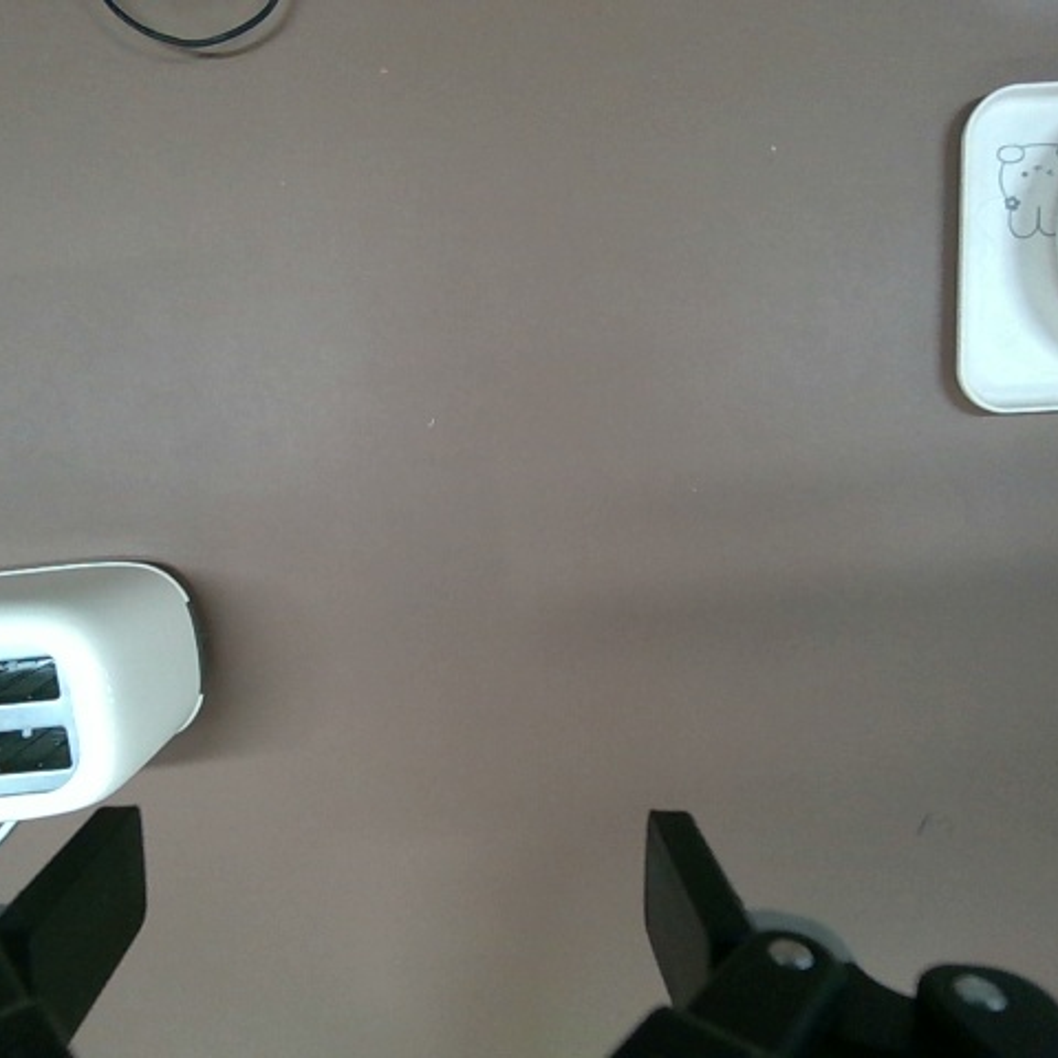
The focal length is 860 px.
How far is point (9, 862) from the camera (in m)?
0.667
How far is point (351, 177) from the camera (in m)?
0.606
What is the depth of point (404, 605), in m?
0.640
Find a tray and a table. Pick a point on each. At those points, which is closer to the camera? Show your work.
Tray: pixel (1015, 331), depth ≈ 60.7 cm
Table: pixel (386, 915), depth ≈ 66.8 cm
Depths: 60.7 < 66.8
Answer: tray
